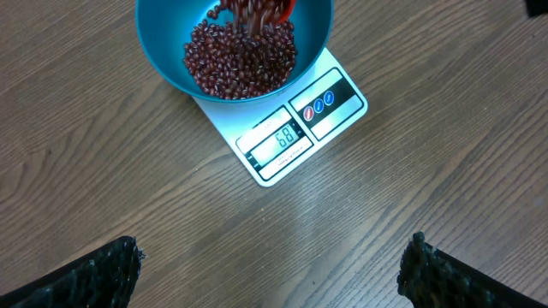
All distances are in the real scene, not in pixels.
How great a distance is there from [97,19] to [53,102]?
0.378 ft

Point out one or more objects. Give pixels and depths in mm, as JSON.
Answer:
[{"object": "flat white kitchen scale", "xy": [300, 128], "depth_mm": 304}]

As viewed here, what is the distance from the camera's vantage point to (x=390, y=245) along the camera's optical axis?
306 millimetres

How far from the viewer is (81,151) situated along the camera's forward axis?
321mm

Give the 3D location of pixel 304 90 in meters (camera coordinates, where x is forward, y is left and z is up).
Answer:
(0.306, -0.032, 0.071)

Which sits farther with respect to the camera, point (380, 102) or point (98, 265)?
point (380, 102)

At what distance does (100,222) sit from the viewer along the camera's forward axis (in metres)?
0.31

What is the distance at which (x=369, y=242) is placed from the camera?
30.7 centimetres

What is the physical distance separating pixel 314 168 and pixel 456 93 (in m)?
0.19

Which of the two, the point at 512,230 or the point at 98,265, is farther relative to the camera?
the point at 512,230

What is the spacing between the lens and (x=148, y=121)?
325 millimetres

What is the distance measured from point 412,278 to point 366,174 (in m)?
0.23

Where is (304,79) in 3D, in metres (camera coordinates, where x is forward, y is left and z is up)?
(0.306, -0.032, 0.083)

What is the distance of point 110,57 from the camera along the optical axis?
1.100 feet

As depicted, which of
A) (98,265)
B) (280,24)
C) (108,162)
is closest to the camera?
(98,265)

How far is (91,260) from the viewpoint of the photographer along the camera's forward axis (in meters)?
0.07

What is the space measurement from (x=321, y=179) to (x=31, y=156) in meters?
0.34

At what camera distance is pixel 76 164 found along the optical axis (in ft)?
1.04
